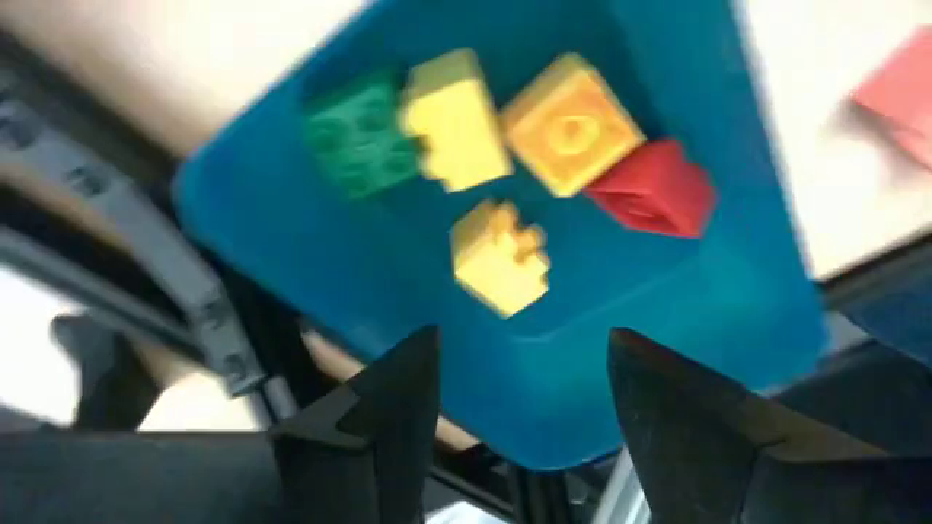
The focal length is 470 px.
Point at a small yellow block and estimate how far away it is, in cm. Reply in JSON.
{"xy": [500, 259], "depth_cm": 17.0}
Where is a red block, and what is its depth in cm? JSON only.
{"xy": [656, 191], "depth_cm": 15.5}
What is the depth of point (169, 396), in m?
0.254
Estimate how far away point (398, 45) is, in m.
0.149
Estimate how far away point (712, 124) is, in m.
0.141
